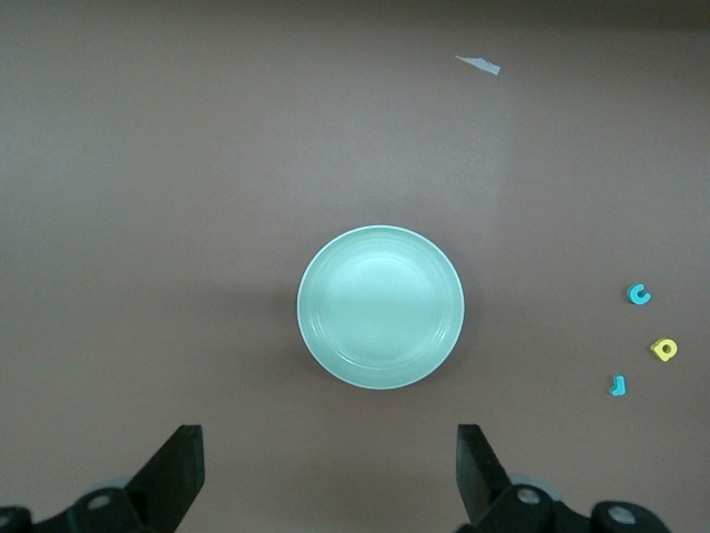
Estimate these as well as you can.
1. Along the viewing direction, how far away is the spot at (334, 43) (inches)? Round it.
20 inches
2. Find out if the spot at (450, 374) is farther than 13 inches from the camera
yes
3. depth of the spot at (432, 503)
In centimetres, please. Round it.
56 centimetres
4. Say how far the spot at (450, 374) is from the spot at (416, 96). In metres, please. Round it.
0.34 metres
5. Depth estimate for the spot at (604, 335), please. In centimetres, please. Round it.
54 centimetres
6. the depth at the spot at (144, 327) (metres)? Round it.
0.55 metres
